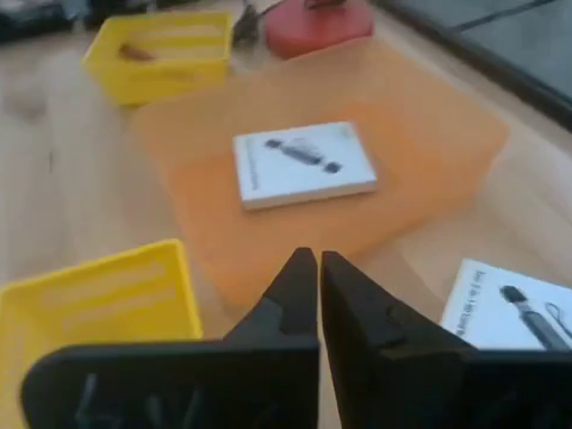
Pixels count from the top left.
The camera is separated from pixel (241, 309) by 27.8 cm.
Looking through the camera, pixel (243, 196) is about 32.7 cm away.
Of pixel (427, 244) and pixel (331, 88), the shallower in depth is pixel (427, 244).
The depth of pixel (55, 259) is 31.1 cm.
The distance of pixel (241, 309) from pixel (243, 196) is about 9.7 cm.
